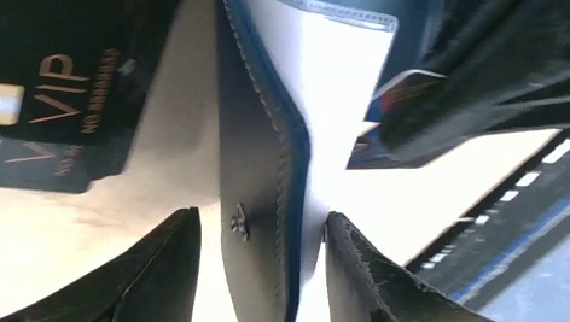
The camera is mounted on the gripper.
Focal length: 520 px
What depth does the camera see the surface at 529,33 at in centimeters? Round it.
Approximately 11cm.

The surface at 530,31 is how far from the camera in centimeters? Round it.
Approximately 11cm.

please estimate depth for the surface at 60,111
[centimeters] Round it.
Approximately 13cm.

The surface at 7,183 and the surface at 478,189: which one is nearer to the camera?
The surface at 7,183.

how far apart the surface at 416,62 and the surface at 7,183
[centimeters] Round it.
Approximately 12cm.

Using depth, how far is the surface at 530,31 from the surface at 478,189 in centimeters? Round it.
Approximately 19cm.

